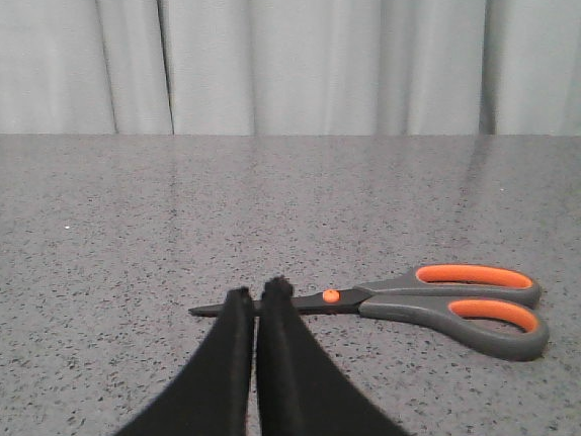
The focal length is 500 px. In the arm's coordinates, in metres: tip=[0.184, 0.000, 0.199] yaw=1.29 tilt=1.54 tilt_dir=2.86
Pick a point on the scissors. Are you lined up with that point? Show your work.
Scissors: pixel (410, 303)
Going straight down, the gripper lands: below the picture
Offset right in the picture ≈ 0.088 m
Offset up in the picture ≈ 0.135 m
Picture right, in the arm's axes = (cos(yaw), sin(yaw)) = (cos(1.29), sin(1.29)) = (0.277, 0.961)
Picture up, in the arm's axes = (-sin(yaw), cos(yaw)) = (-0.961, 0.277)
Move = offset right × picture right + offset up × picture up = 0.088 × (0.277, 0.961) + 0.135 × (-0.961, 0.277) = (-0.105, 0.122) m
Target = tip + move = (0.184, 0.000) + (-0.105, 0.122) = (0.079, 0.122) m
Length of the move = √((-0.105)² + 0.122²) = 0.161 m
Lined up (within 0.02 m)? 0.161 ≥ 0.02, so no
